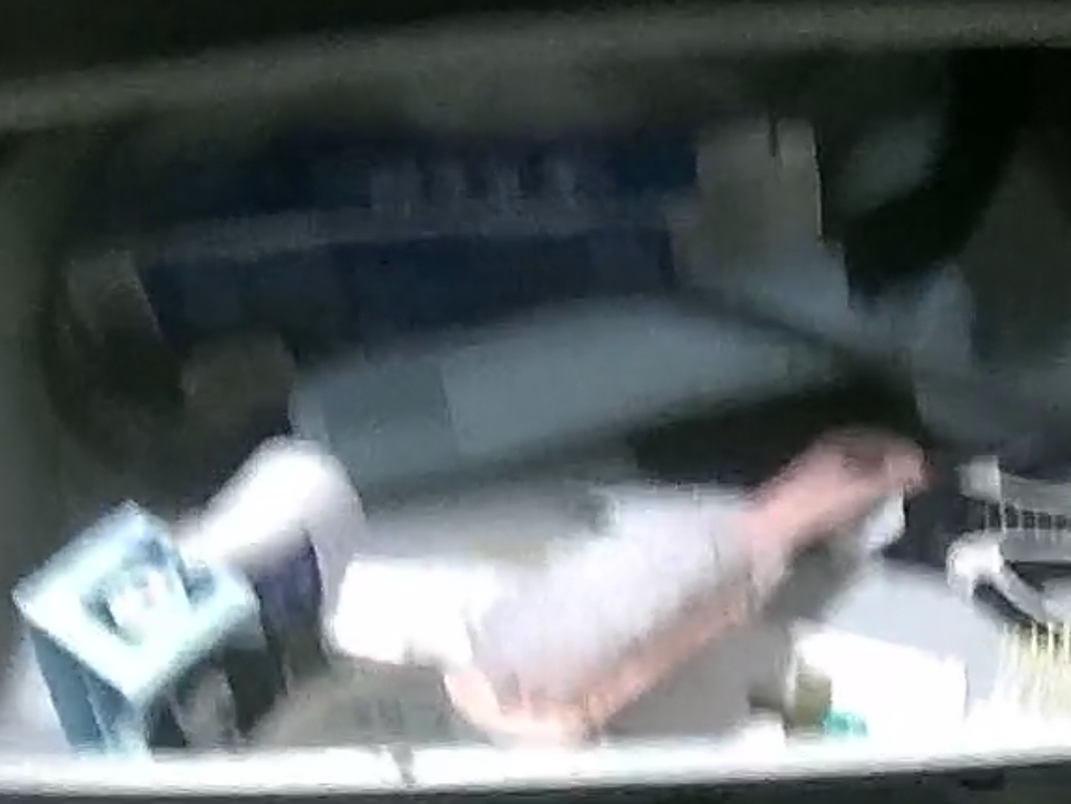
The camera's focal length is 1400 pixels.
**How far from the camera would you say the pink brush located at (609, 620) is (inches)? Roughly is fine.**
The depth is 11 in.

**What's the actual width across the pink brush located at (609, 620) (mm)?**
Around 29 mm across.

